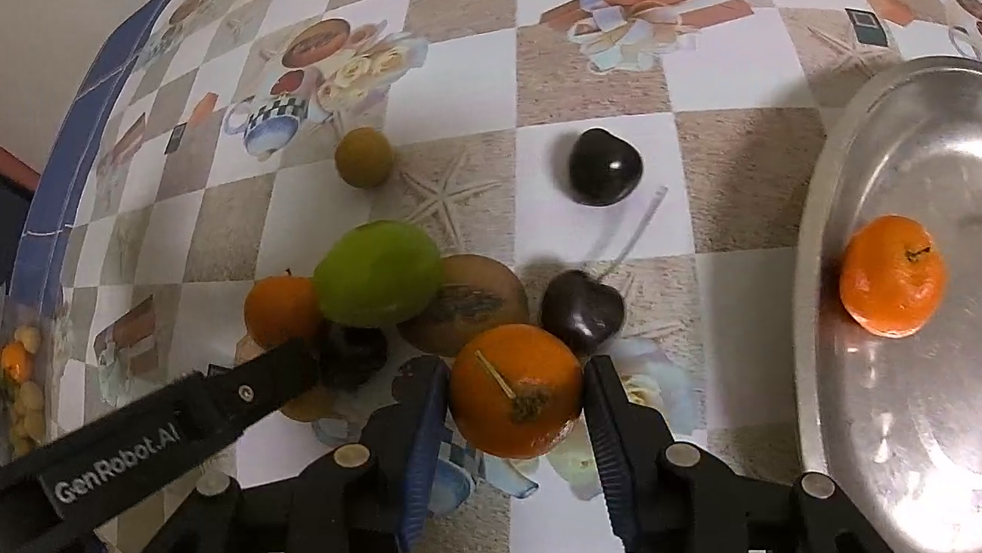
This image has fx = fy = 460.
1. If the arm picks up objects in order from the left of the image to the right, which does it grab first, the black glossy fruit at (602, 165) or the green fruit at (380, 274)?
the green fruit
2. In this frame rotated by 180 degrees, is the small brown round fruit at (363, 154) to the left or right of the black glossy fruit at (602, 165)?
right
